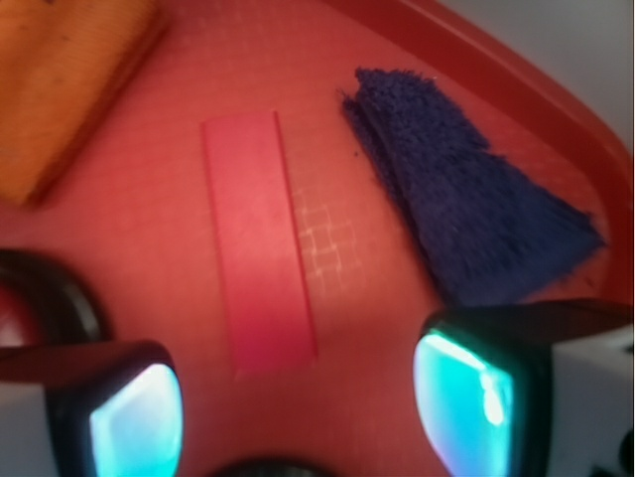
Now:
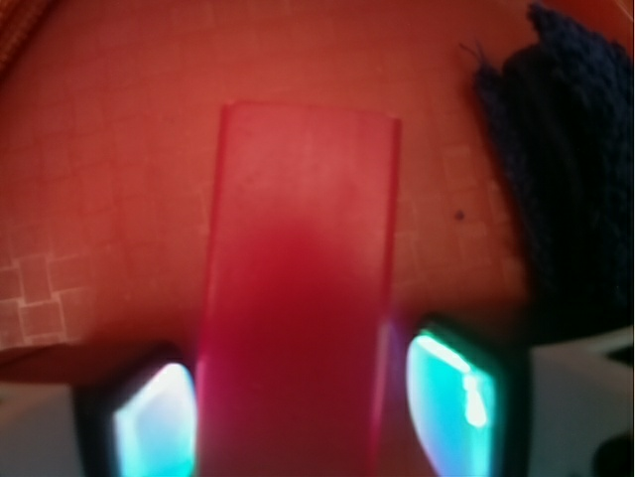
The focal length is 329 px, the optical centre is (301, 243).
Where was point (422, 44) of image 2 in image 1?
[325, 89]
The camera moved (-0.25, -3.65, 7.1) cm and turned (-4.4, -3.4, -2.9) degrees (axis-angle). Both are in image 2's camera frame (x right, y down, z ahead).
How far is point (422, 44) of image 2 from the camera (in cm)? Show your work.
Match in image 1: (325, 89)
Lens distortion: too large to triangulate
Estimated depth ~ 6.6 cm
